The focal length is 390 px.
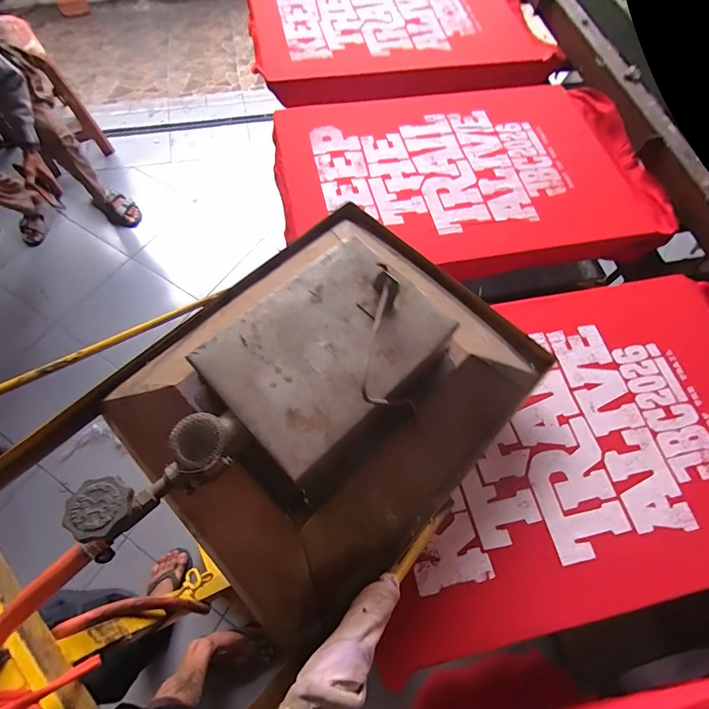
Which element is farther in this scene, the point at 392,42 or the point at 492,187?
the point at 392,42

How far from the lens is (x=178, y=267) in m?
1.896

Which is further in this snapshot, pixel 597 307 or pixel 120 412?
pixel 597 307

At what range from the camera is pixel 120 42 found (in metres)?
2.123

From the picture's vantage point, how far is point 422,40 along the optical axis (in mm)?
819

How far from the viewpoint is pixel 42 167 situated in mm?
1160

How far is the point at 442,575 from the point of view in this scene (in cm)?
44.2

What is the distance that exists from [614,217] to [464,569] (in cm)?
59.8

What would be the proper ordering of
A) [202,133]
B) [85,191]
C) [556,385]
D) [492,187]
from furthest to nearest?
[202,133] → [85,191] → [492,187] → [556,385]

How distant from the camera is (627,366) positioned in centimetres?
55.0

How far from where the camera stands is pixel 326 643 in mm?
319

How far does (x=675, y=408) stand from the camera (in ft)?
1.731

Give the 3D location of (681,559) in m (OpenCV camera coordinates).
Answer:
(0.377, 0.236, 0.451)

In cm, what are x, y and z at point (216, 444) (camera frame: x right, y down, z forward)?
(-10.8, 7.1, 30.8)

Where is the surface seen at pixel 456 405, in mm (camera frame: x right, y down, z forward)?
(111, 55, 425)

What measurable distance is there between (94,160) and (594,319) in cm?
202.5

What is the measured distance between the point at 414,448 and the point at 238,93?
2.170 metres

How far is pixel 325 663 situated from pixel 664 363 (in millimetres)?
569

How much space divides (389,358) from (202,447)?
0.179m

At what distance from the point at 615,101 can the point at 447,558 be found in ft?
2.903

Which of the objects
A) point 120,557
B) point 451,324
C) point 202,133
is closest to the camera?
point 451,324

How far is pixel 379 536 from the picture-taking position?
39.5 cm

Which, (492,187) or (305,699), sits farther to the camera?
(492,187)
